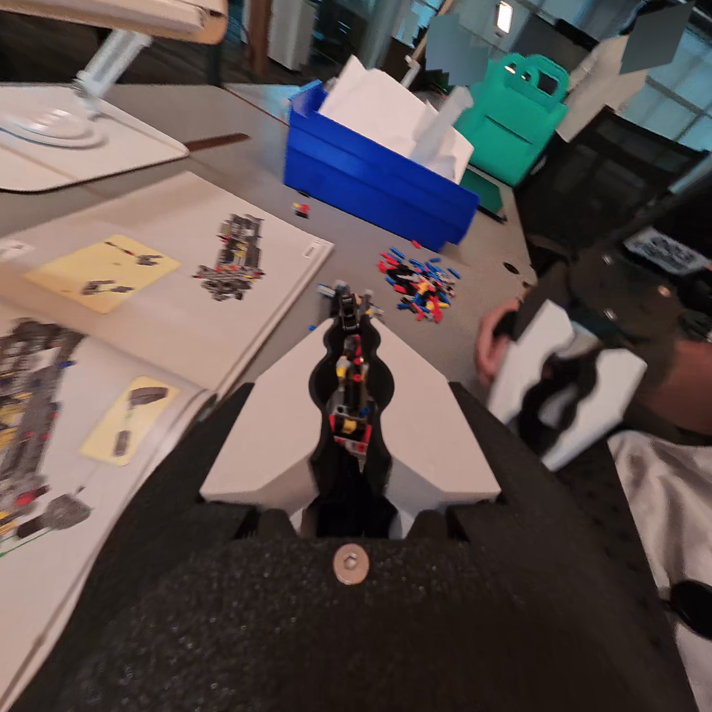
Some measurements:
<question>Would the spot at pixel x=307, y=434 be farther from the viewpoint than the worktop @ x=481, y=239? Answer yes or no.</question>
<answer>No</answer>
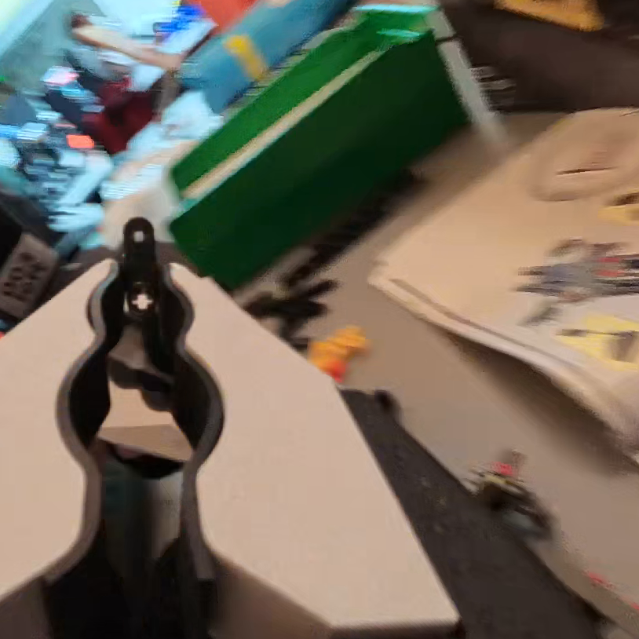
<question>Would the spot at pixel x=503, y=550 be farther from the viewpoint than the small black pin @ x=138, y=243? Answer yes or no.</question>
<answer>No</answer>
